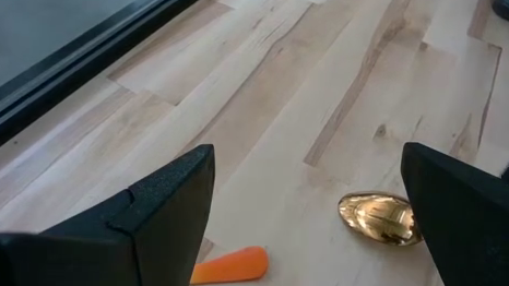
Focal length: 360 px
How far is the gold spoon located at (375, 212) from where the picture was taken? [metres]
0.272m

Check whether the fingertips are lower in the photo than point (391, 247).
no

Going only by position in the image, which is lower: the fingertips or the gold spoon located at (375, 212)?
the gold spoon located at (375, 212)

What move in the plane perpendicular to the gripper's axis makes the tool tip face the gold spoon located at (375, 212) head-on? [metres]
right: 0.065m, then down: 0.121m

